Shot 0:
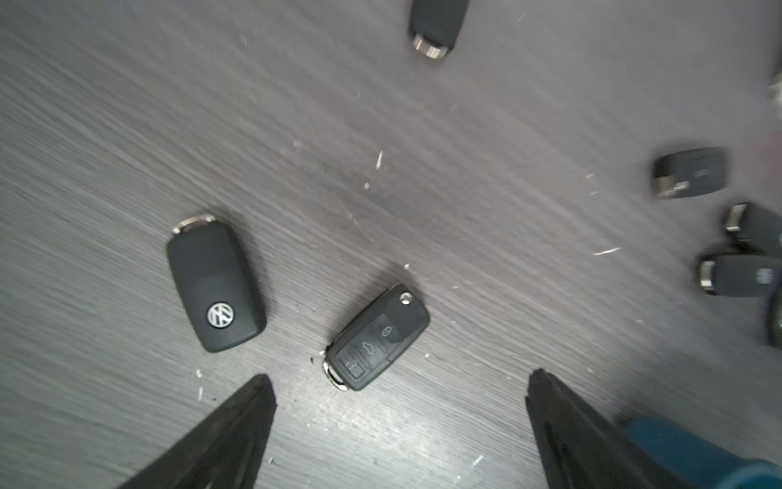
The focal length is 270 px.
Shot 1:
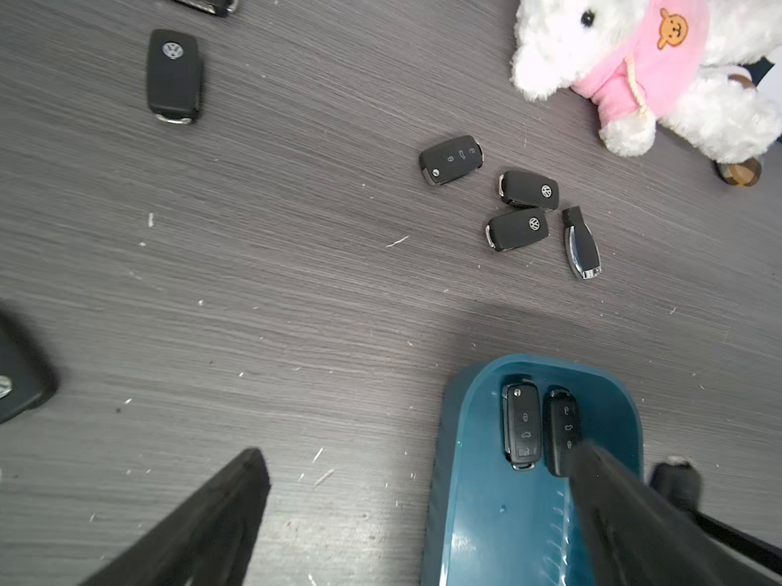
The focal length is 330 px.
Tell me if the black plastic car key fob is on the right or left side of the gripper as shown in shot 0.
left
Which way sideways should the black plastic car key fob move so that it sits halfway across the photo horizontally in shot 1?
left
